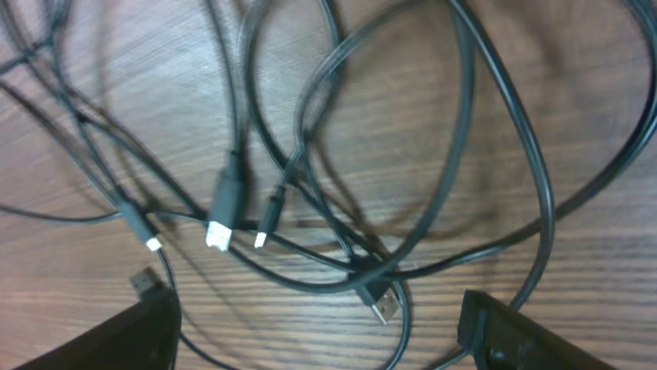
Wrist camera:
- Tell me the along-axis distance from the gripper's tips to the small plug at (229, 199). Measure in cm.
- 6.3 centimeters
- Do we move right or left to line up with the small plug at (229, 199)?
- Left
